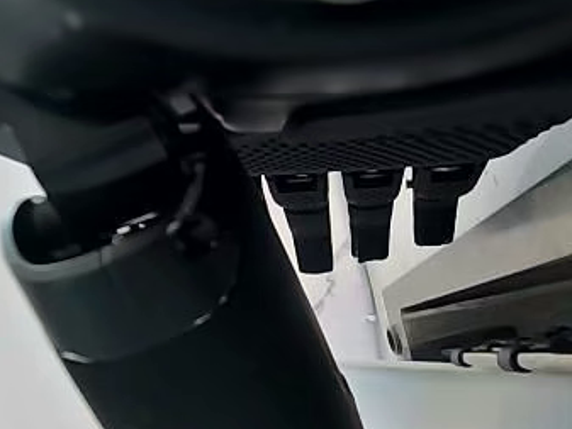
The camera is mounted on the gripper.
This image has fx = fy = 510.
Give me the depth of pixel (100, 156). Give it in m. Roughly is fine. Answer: 0.06 meters
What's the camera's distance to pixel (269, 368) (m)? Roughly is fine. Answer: 0.07 meters
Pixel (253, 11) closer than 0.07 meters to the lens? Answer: yes
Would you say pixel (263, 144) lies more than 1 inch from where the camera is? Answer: yes
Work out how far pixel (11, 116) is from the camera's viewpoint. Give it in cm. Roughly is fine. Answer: 6 centimeters
